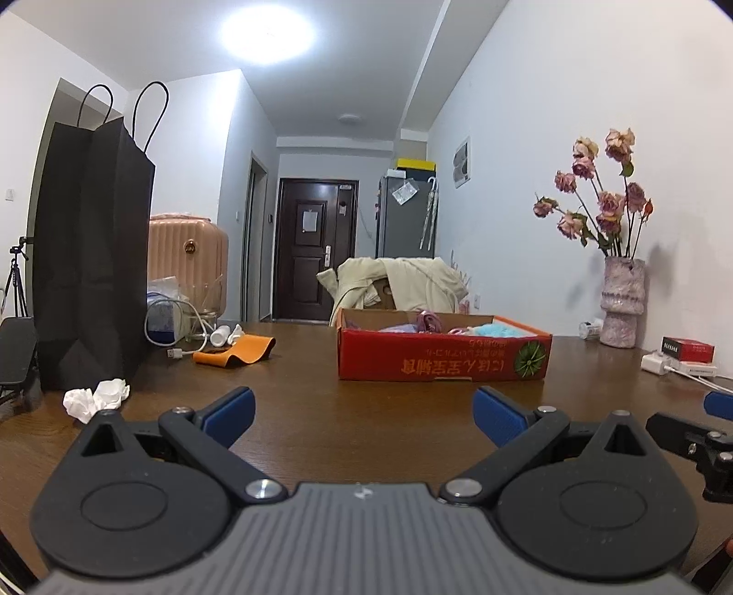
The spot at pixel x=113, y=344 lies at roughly 316 millimeters from the camera.
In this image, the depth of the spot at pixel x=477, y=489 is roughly 58 millimeters.
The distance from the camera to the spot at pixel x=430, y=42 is 2015 millimeters.
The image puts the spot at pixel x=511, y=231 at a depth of 1628 millimeters.
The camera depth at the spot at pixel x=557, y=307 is 1201 millimeters.
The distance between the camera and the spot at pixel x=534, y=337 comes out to 472 millimeters.
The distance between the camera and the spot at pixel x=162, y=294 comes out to 558 millimeters.
